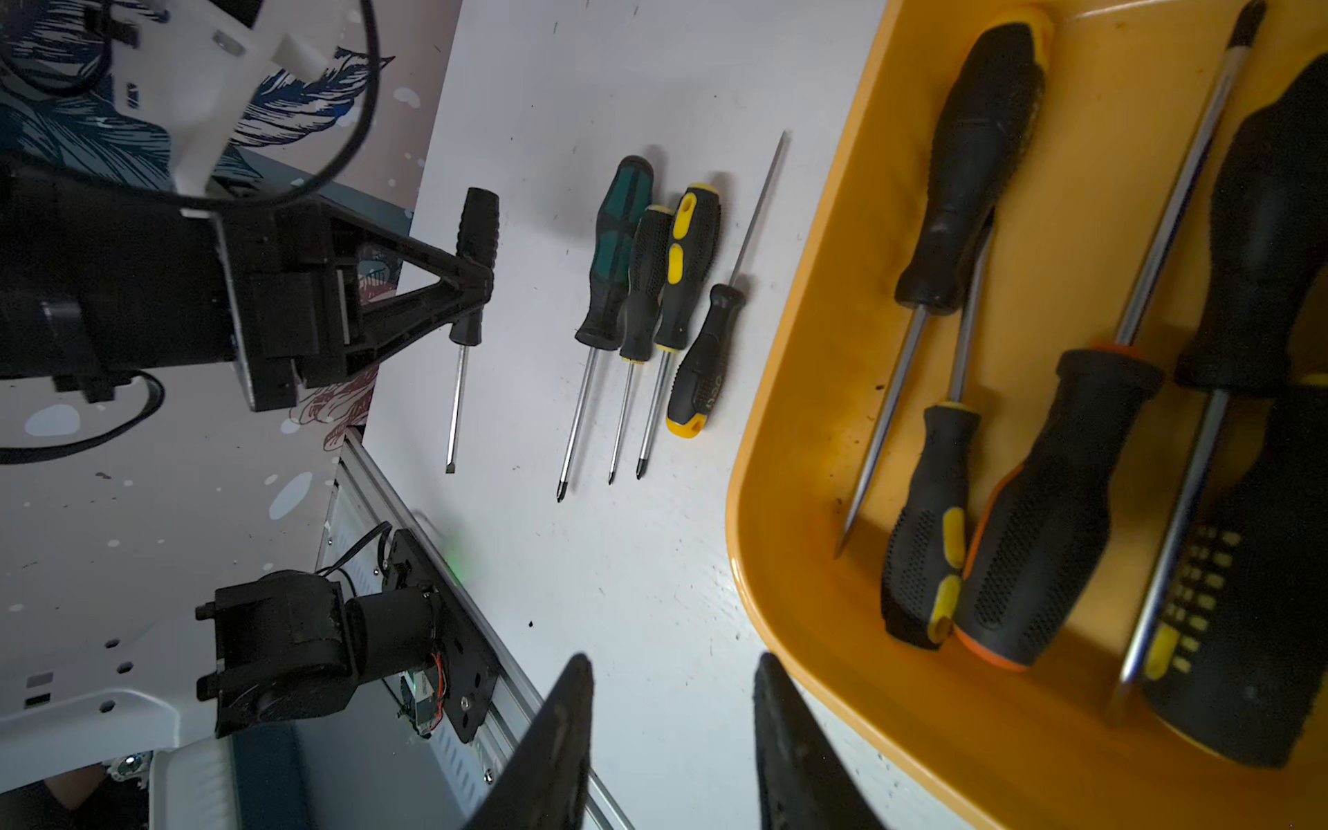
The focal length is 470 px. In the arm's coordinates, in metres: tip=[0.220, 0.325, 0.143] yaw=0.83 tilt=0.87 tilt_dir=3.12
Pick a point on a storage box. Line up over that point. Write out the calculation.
Storage box: pixel (784, 575)
Where the gripper would land: (843, 589)
Error right in the picture ≈ -0.016 m
Error up in the picture ≈ 0.006 m
Picture right, in the arm's axes = (cos(yaw), sin(yaw)) = (cos(0.83), sin(0.83)) = (0.675, 0.738)
Picture up, in the arm's axes = (-sin(yaw), cos(yaw)) = (-0.738, 0.675)
Move = error right × picture right + error up × picture up = -0.016 × (0.675, 0.738) + 0.006 × (-0.738, 0.675) = (-0.015, -0.008) m
Goal = tip + move = (0.220, 0.325) + (-0.015, -0.008) = (0.205, 0.317) m
Length of the move = √((-0.015)² + (-0.008)²) = 0.017 m
Lined up before the move (within 0.02 m)? 0.017 < 0.02, so yes
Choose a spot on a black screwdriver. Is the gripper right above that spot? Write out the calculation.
Black screwdriver: pixel (480, 221)
Where the gripper would land: (843, 589)
Error right in the picture ≈ -0.131 m
Error up in the picture ≈ 0.150 m
Picture right, in the arm's axes = (cos(yaw), sin(yaw)) = (cos(0.83), sin(0.83)) = (0.675, 0.738)
Picture up, in the arm's axes = (-sin(yaw), cos(yaw)) = (-0.738, 0.675)
Move = error right × picture right + error up × picture up = -0.131 × (0.675, 0.738) + 0.150 × (-0.738, 0.675) = (-0.199, 0.005) m
Goal = tip + move = (0.220, 0.325) + (-0.199, 0.005) = (0.021, 0.330) m
Length of the move = √((-0.199)² + 0.005²) = 0.199 m
Lined up (within 0.02 m)? 0.199 ≥ 0.02, so no
